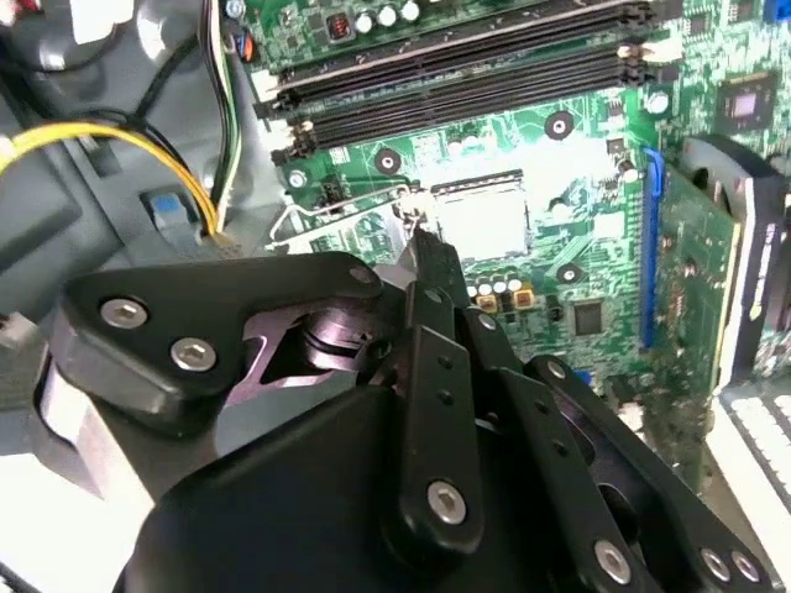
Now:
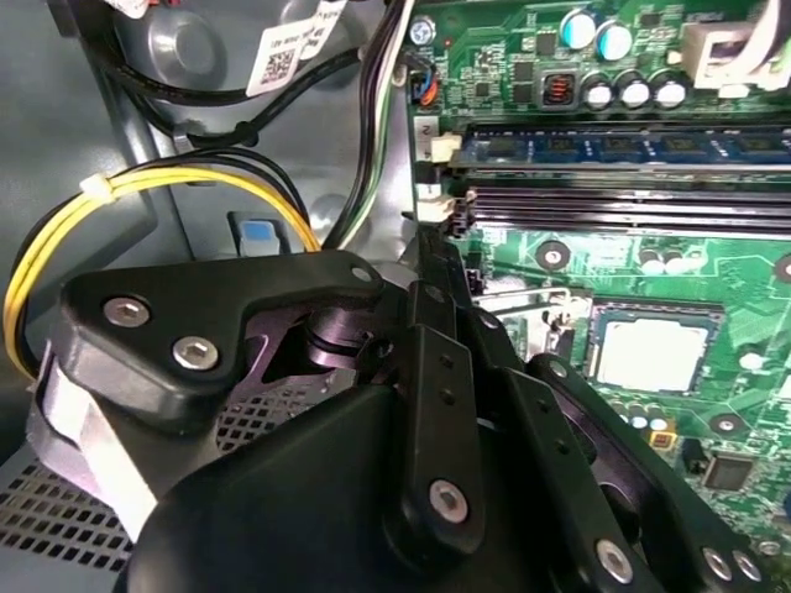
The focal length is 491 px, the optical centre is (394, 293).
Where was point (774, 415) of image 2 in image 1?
[599, 256]
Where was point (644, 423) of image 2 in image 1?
[504, 286]
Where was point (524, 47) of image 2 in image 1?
[310, 2]
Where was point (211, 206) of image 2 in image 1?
[124, 191]
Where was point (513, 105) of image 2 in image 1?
[318, 48]
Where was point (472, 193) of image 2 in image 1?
[309, 123]
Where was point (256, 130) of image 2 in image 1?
[143, 118]
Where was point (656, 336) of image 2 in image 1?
[483, 207]
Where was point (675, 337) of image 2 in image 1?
[497, 204]
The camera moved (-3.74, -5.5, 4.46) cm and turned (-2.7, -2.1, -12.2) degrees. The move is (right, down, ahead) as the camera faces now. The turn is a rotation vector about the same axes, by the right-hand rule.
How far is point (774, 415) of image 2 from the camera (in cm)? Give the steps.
In image 1: (599, 256)
Lens distortion: small
Corrected for the turn = (599, 256) rotated by (2.7, 2.1, 12.2) degrees = (627, 279)
Shift in x = 627 - 774 = -147 px
Pixels from centre = 627 - 394 = 233 px
Depth = (focal length × move right - pixels from centre × move ahead) / shift = (491 × (-3.74) - 233 × 4.46) / (-147) = (-1836.34 - 1039.18) / (-147) = -2875.52 / (-147) = 19.6 cm
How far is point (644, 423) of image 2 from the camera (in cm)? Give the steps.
In image 1: (504, 286)
Lens distortion: small
Corrected for the turn = (504, 286) rotated by (2.7, 2.1, 12.2) degrees = (524, 288)
Shift in y = 288 - 423 = -135 px
Pixels from centre = 288 - 293 = -5 px
Depth = (focal length × move down - pixels from centre × move ahead) / shift = (491 × (-5.5) - (-5) × 4.46) / (-135) = (-2700.5 - (-22.3)) / (-135) = -2678.2 / (-135) = 19.8 cm
